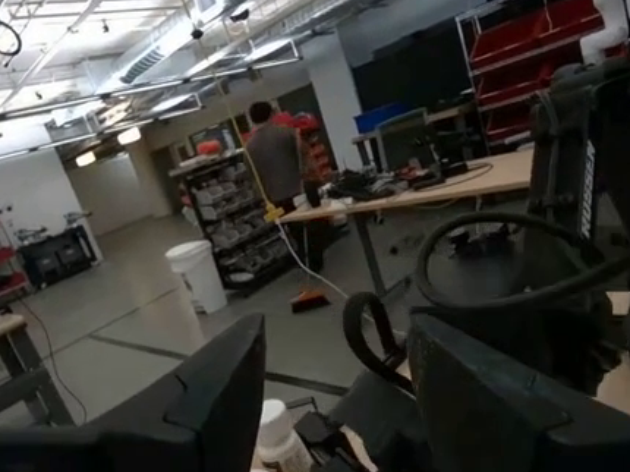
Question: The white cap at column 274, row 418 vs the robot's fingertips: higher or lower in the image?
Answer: lower

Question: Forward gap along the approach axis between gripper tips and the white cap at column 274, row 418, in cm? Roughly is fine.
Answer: 20 cm

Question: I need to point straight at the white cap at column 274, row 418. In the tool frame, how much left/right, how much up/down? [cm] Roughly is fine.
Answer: 3 cm to the left and 19 cm down

